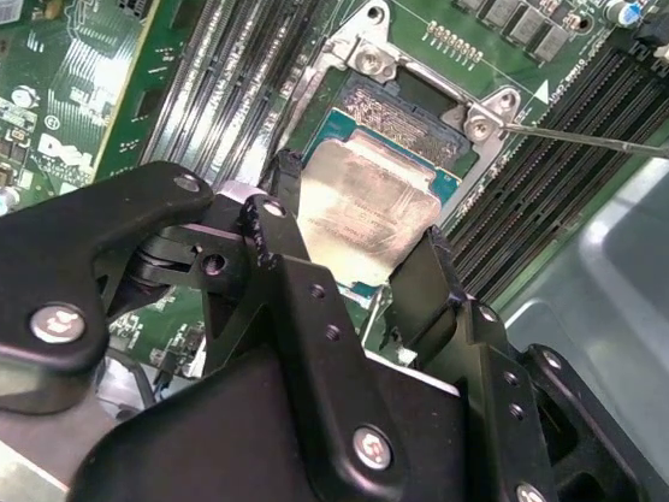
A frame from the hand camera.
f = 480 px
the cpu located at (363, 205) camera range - 14.3 centimeters
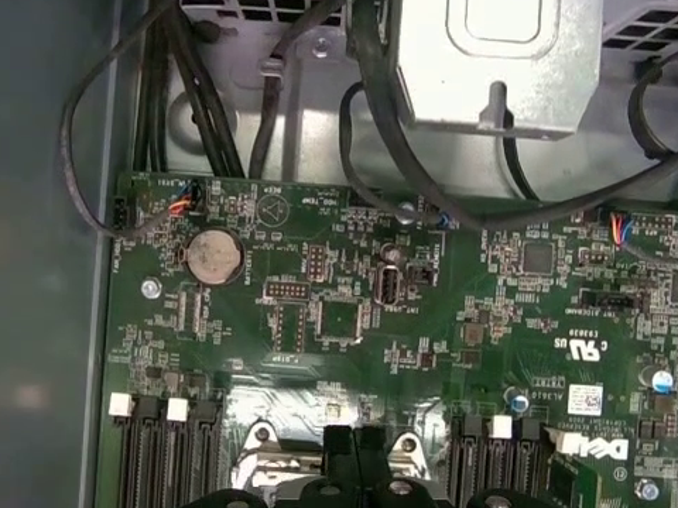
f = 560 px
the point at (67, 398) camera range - 19.0 centimeters
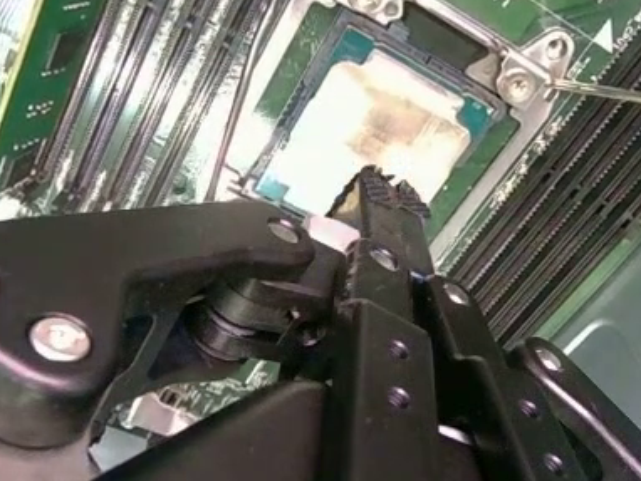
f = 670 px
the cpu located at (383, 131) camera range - 17.7 centimeters
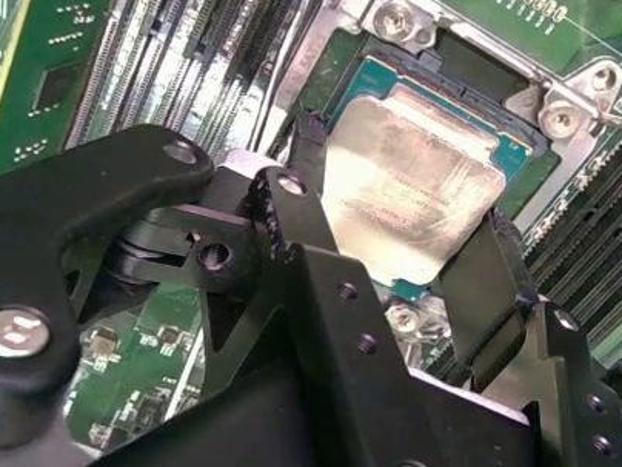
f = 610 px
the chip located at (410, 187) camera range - 14.2 centimeters
